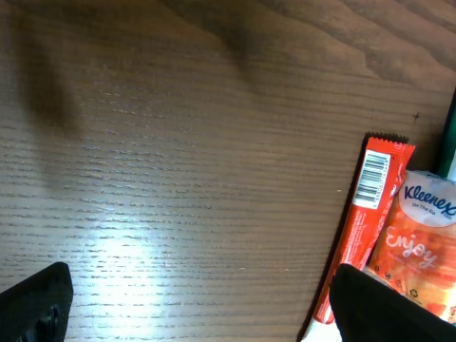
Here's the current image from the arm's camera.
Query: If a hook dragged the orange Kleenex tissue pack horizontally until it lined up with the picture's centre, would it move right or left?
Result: left
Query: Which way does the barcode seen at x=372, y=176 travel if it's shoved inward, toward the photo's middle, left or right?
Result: left
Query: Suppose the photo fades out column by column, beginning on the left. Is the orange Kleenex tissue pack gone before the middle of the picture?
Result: no
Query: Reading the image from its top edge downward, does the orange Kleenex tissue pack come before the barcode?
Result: no
